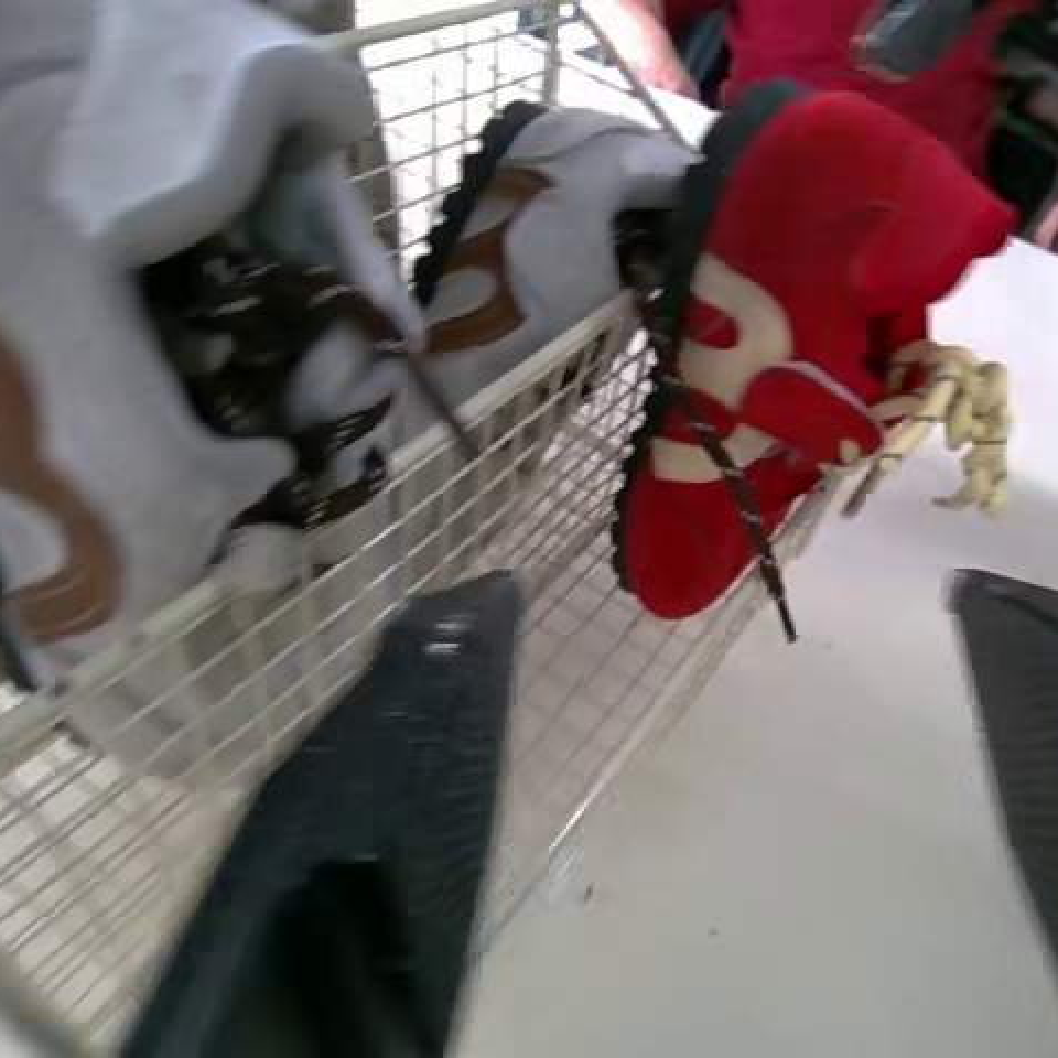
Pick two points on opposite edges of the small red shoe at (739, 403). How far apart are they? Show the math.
Actual span: about 14.3 cm
Edge pixels: (637, 594), (896, 115)
Span in the image = sqrt((896 - 637)^2 + (594 - 115)^2) = 545 px
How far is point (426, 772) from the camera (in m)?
0.065
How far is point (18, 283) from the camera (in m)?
0.103
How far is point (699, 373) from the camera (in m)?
0.206
